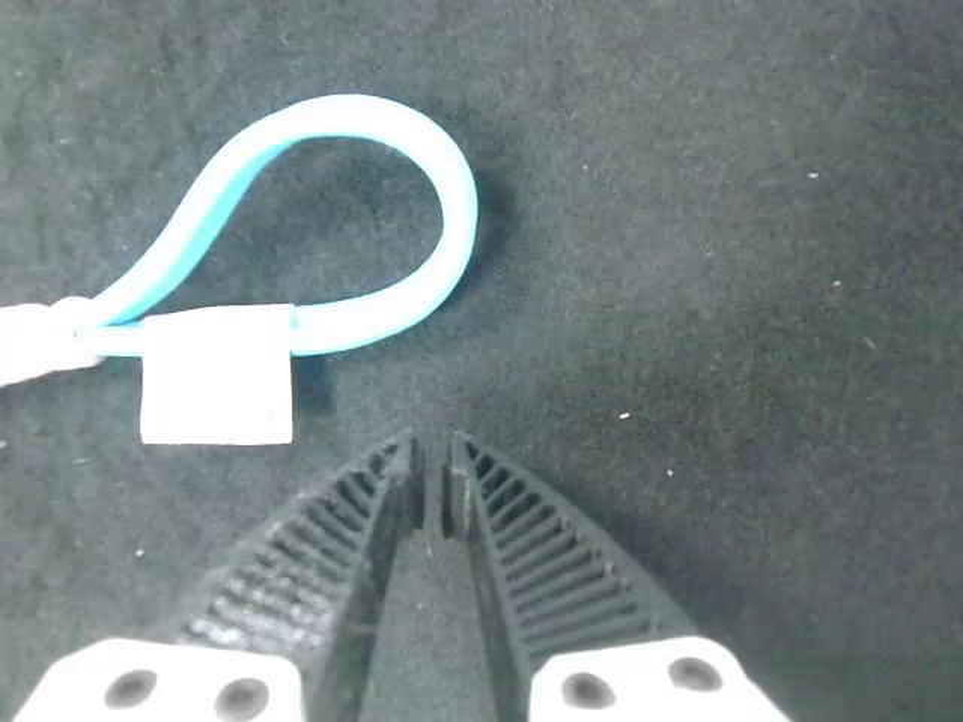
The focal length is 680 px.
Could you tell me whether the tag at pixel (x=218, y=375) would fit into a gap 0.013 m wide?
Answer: No
